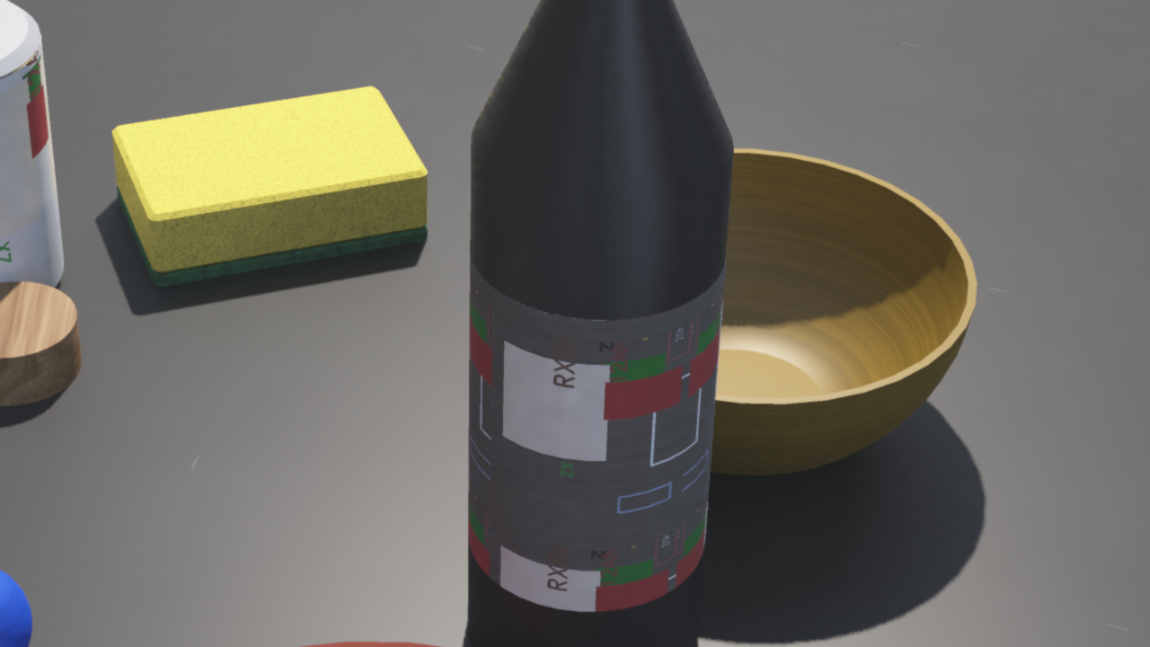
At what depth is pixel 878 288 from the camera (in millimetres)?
969

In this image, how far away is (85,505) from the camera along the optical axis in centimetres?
89.6

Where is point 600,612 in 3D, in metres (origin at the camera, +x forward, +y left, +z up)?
(0.799, -0.008, -0.089)

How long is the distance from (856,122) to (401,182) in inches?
8.71

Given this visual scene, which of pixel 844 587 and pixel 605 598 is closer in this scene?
pixel 605 598

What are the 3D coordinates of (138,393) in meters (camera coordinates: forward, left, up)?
(0.950, 0.160, -0.026)

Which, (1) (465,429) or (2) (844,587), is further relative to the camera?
(1) (465,429)

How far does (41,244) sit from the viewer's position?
38.49 inches

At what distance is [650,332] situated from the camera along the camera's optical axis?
2.433 ft

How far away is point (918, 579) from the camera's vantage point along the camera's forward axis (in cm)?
87.7

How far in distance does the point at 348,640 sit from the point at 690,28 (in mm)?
439

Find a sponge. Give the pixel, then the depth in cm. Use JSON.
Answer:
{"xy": [269, 185], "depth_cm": 100.7}

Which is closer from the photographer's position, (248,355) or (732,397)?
(732,397)

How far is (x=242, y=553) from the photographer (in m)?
0.88

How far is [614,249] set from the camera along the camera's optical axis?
72.2 cm

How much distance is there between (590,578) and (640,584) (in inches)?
0.66

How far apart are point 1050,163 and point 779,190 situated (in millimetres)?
172

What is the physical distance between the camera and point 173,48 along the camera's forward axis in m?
1.16
